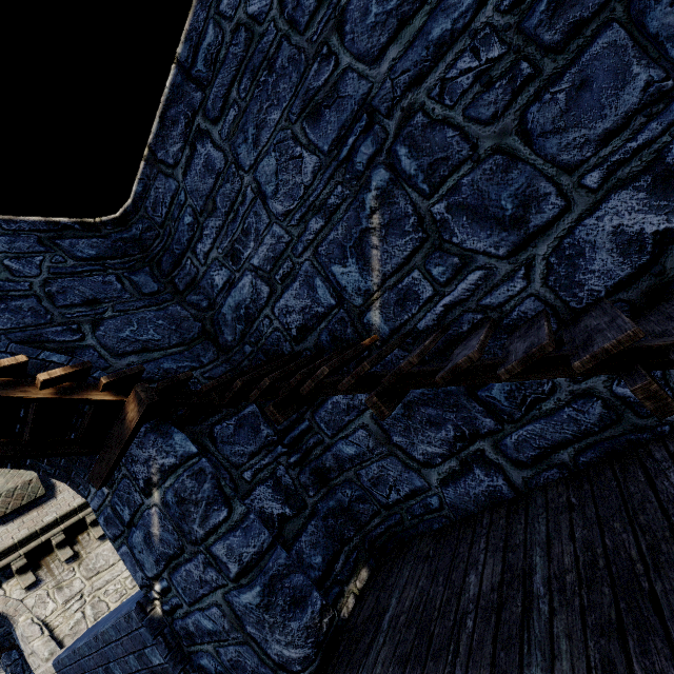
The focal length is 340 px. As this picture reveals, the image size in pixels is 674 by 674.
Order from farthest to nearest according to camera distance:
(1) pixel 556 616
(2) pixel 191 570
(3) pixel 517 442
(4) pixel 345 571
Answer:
(4) pixel 345 571 → (2) pixel 191 570 → (3) pixel 517 442 → (1) pixel 556 616

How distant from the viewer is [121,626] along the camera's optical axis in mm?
4371

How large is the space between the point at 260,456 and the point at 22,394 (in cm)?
236

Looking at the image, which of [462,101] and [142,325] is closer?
[462,101]

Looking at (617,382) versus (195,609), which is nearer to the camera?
(617,382)

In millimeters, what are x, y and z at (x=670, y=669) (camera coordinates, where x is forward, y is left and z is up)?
(1420, -1404, -1400)

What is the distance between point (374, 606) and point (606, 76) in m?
4.73

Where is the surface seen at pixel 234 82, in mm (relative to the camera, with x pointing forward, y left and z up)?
(3590, 1094, 2709)

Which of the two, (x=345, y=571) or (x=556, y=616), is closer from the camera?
(x=556, y=616)

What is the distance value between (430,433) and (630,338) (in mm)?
2112

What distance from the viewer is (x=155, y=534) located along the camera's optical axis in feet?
11.8

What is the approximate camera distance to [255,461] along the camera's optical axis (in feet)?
13.1

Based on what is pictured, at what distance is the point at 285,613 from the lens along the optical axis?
9.80ft

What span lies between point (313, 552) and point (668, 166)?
451 centimetres

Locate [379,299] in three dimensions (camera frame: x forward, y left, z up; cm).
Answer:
(339, -43, 38)

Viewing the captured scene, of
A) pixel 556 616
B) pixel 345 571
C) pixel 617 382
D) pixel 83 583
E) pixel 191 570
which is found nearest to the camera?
pixel 556 616

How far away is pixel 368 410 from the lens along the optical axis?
379cm

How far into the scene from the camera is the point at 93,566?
11.3 metres

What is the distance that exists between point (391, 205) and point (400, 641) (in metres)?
3.65

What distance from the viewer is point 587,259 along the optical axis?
2.49 metres

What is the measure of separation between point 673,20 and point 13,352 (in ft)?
18.0

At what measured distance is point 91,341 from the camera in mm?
3697

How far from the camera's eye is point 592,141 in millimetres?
2318
